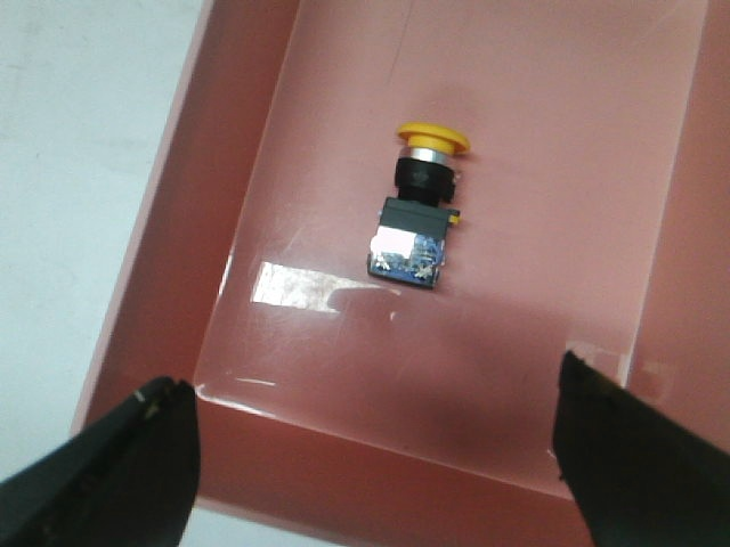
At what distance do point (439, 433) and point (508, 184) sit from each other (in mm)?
136

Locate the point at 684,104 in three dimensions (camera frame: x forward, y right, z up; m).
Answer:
(0.305, 0.174, 0.084)

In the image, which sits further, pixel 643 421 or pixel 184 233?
pixel 184 233

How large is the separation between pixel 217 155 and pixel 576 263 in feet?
0.622

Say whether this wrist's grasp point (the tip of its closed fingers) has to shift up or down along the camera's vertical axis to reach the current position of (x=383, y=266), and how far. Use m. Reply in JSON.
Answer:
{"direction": "up", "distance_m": 0.029}

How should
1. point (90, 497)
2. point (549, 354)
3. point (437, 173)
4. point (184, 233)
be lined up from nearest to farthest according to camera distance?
point (90, 497) → point (184, 233) → point (437, 173) → point (549, 354)

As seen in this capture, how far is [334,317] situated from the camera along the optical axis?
0.293 m

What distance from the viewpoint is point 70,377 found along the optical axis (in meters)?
0.293

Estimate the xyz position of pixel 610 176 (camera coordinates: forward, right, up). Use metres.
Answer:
(0.301, 0.133, 0.045)

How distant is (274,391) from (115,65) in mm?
196

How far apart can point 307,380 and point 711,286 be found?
19.1 centimetres

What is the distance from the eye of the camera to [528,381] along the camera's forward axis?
0.953ft

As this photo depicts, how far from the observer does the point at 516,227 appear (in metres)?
0.299

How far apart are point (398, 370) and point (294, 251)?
3.26 inches

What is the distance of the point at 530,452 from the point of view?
28.6cm

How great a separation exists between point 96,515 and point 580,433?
3.19 inches

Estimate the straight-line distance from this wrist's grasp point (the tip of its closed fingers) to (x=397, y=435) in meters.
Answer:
0.180

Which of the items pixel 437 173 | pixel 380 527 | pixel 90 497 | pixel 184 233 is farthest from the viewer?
pixel 437 173

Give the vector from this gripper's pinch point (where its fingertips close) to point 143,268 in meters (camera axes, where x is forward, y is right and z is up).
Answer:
(0.090, -0.083, 0.029)

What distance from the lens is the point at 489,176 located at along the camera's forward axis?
0.990 ft

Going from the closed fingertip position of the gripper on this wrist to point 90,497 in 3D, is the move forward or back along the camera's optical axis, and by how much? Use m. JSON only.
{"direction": "back", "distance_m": 0.039}

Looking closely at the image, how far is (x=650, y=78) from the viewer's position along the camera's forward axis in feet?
1.006

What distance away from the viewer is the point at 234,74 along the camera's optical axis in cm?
24.9

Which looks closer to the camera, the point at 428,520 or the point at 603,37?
the point at 428,520

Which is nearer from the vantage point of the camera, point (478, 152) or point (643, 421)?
point (643, 421)

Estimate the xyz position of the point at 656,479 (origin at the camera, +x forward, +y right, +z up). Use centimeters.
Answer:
(7.9, 4.1, -3.1)

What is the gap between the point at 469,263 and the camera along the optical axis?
0.975ft
